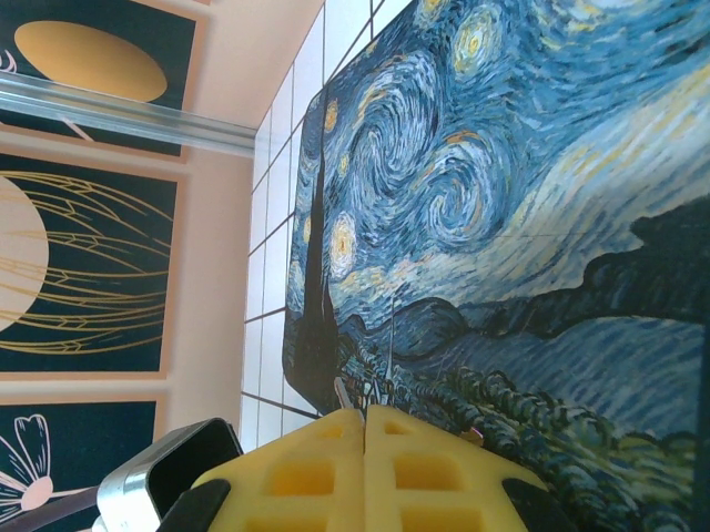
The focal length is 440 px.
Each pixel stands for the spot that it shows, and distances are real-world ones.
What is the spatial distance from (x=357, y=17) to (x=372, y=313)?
12.45 inches

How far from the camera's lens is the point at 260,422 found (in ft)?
1.709

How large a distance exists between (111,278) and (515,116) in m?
0.700

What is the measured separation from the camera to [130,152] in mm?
697

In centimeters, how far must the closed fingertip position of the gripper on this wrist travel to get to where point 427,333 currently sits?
2.6

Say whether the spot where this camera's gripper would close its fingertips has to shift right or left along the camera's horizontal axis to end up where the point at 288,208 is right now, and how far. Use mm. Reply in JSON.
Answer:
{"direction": "left", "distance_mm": 75}

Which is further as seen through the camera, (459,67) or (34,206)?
(34,206)

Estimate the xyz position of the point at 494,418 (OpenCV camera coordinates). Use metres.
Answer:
(0.025, 0.027, 0.079)

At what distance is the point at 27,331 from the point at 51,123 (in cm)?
31.2

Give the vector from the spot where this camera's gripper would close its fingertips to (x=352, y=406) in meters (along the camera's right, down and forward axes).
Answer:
(-0.003, 0.007, 0.042)

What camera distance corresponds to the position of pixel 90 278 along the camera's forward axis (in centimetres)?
64.4

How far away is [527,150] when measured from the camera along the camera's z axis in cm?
7.6

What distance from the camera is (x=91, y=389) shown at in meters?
0.619

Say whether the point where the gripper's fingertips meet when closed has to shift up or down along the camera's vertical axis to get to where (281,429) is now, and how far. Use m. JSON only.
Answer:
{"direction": "down", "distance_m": 0.126}

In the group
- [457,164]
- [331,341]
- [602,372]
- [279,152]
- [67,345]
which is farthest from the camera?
[67,345]

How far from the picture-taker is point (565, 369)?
6.7 cm

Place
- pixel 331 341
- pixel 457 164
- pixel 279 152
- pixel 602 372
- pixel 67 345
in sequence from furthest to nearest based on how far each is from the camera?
pixel 67 345, pixel 279 152, pixel 331 341, pixel 457 164, pixel 602 372

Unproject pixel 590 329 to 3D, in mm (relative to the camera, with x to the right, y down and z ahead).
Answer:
(34, 9, 63)

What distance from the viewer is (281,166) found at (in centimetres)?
53.6

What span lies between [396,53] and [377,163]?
31 mm

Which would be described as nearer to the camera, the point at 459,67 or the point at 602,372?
the point at 602,372

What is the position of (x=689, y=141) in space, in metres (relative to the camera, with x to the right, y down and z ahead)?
(0.041, -0.016, 0.054)

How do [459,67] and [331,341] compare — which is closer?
[459,67]

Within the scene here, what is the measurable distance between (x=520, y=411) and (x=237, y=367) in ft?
2.189

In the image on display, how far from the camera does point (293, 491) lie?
7.2 centimetres

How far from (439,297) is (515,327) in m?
0.022

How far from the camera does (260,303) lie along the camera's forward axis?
569mm
